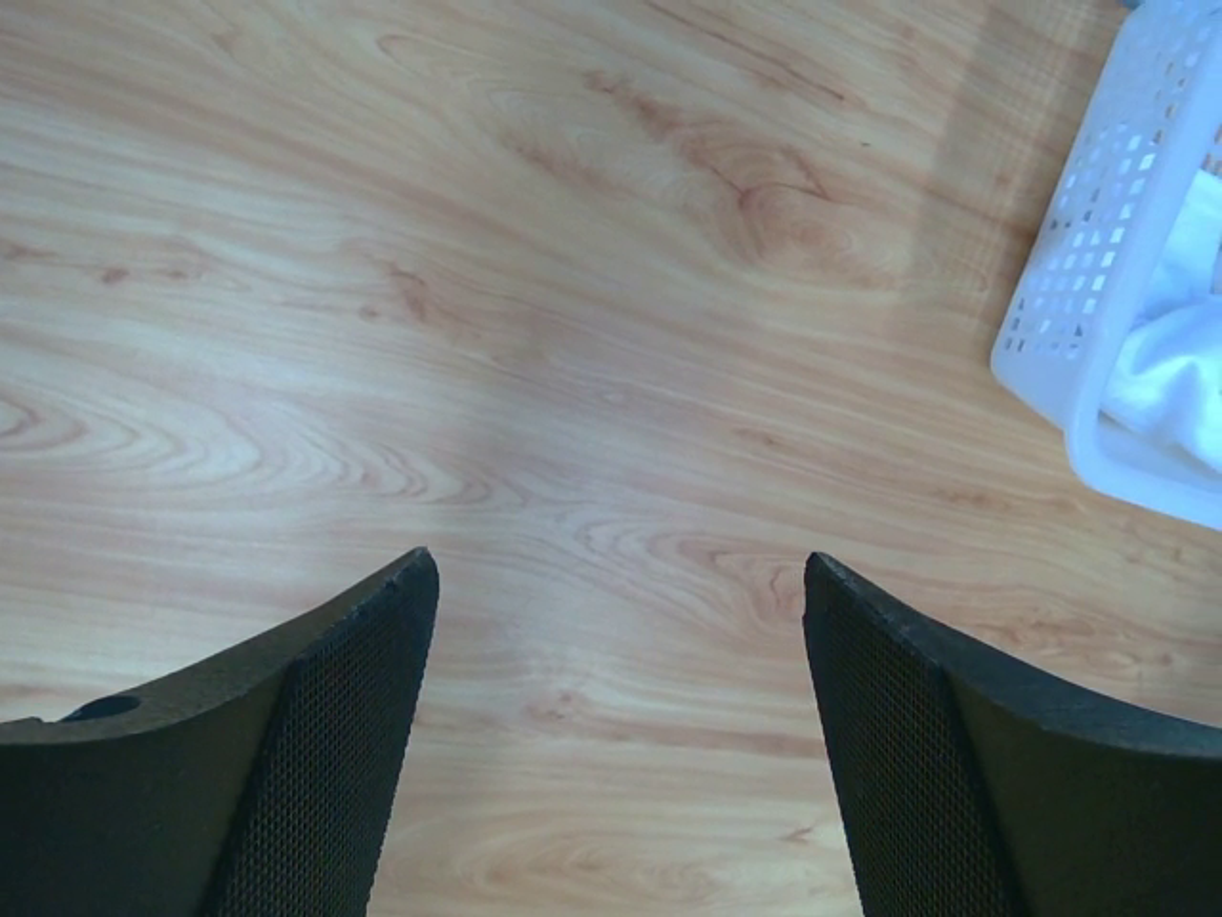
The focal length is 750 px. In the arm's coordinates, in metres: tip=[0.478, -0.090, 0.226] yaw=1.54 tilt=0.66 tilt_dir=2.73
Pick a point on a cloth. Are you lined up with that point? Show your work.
Cloth: pixel (1165, 386)
Spot straight below the gripper: (497, 396)
Offset right in the picture ≈ 0.319 m
Offset up in the picture ≈ 0.005 m
Picture right, in the arm's axes = (cos(yaw), sin(yaw)) = (cos(1.54), sin(1.54)) = (0.031, 1.000)
Picture up, in the arm's axes = (-sin(yaw), cos(yaw)) = (-1.000, 0.031)
Move = offset right × picture right + offset up × picture up = 0.319 × (0.031, 1.000) + 0.005 × (-1.000, 0.031) = (0.005, 0.319) m
Target = tip + move = (0.478, -0.090) + (0.005, 0.319) = (0.483, 0.229) m
Length of the move = √(0.005² + 0.319²) = 0.319 m
Lined up (within 0.02 m)? 0.319 ≥ 0.02, so no
